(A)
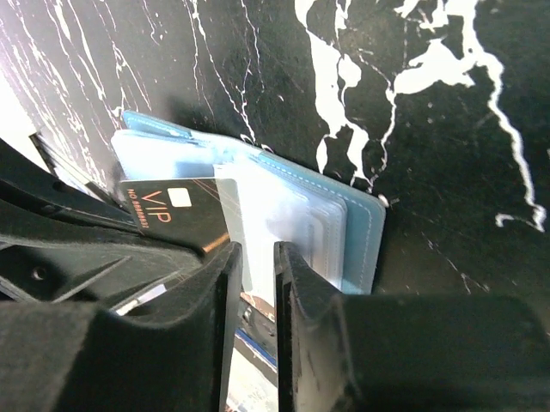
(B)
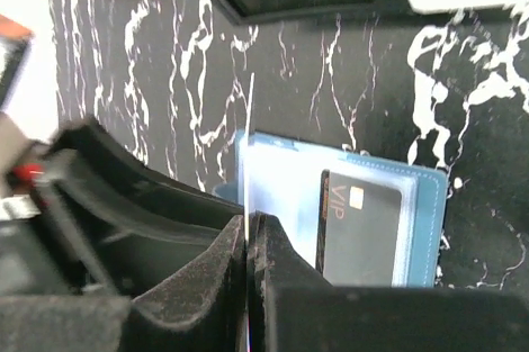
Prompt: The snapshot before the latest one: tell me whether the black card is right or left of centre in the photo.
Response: left

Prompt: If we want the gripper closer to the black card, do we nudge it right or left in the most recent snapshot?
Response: right

